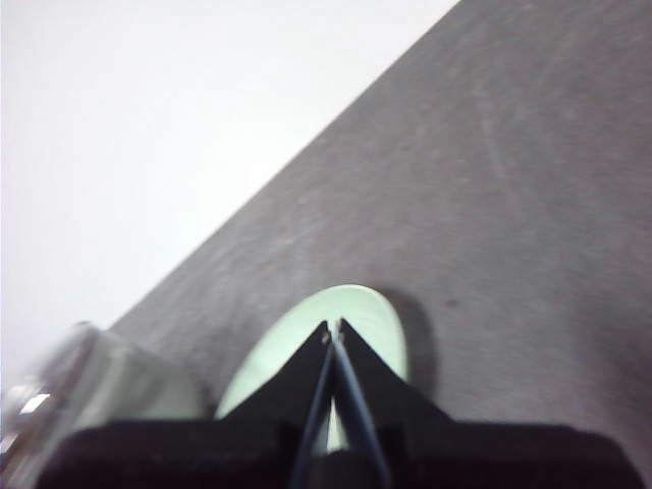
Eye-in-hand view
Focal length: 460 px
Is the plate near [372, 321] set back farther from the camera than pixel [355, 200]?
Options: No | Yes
No
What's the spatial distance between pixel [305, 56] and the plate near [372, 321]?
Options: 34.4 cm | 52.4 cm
52.4 cm
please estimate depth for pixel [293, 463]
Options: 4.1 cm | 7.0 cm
7.0 cm
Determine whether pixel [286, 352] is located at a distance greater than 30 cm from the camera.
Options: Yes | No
Yes
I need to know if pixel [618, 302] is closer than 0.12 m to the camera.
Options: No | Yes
No
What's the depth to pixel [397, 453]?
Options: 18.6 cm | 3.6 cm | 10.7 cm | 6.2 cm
6.2 cm
